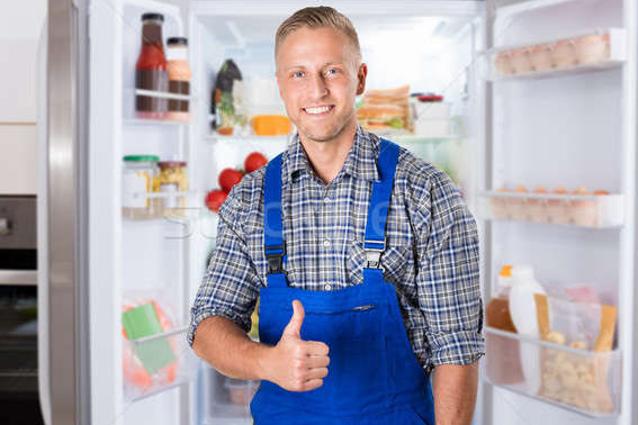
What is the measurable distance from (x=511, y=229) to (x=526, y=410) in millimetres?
591

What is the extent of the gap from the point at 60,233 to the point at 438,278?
104cm

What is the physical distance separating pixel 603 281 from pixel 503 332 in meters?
0.32

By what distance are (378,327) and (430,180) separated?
294 millimetres

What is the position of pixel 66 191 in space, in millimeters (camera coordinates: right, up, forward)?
(-667, 55, 1620)

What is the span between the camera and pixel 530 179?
193 centimetres

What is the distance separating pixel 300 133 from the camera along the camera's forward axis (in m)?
1.22

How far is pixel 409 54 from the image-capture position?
2.07m

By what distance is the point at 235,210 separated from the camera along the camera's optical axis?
1234 mm

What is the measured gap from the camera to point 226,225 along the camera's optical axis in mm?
1238

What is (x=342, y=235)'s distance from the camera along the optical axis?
1.18 m

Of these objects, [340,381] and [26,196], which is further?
[26,196]

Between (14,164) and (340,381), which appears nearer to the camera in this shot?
(340,381)

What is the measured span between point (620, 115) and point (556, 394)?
82 cm

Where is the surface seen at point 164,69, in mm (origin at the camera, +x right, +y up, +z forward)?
(-457, 425, 1815)

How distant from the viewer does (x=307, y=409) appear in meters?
1.14

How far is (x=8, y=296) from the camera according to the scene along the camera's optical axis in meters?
1.70

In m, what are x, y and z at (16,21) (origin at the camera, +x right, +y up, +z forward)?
(-0.84, 0.53, 1.71)

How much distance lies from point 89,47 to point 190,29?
1.14ft

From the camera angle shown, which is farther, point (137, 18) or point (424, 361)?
point (137, 18)

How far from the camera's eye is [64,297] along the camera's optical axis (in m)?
1.64
